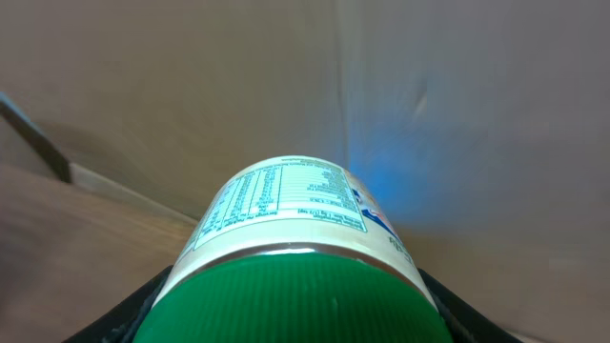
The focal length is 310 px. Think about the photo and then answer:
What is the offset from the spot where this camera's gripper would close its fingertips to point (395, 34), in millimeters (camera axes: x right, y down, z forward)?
(44, -99, 51)

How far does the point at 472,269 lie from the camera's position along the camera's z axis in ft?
0.799

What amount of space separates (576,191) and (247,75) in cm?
20.2

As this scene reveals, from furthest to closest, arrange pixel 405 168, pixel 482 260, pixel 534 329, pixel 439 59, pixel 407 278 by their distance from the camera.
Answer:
pixel 534 329 → pixel 482 260 → pixel 405 168 → pixel 439 59 → pixel 407 278

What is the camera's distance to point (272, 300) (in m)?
0.052

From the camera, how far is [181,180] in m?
0.399

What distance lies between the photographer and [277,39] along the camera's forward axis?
17.7 centimetres

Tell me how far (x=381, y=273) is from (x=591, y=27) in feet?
0.420

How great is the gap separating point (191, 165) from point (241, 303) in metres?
0.328

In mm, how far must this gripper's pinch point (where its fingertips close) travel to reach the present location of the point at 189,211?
404

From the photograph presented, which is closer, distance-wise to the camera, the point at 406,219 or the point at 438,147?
the point at 438,147

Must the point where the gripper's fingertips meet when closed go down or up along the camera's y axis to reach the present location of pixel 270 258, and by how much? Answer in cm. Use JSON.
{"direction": "up", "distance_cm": 1.8}

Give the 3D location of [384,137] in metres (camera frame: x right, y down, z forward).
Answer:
(0.052, -0.020, 0.193)

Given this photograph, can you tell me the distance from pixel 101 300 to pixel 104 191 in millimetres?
238

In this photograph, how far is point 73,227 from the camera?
18.64 inches

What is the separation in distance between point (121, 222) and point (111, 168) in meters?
0.103

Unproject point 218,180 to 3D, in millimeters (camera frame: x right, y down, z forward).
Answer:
(-95, 12, 351)

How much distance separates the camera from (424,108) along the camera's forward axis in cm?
16.5

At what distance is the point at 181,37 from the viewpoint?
8.49 inches

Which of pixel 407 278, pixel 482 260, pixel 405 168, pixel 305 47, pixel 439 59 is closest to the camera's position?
pixel 407 278

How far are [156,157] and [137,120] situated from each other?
0.059 m

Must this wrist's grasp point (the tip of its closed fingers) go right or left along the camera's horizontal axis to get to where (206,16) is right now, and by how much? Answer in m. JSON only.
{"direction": "left", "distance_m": 0.059}

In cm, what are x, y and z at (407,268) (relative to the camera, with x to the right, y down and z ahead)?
(2.3, 2.2, 6.8)

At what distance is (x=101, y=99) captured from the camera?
0.362 meters

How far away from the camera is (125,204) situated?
0.495m

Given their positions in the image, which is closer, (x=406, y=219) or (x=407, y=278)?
(x=407, y=278)

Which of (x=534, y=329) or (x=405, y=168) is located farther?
(x=534, y=329)
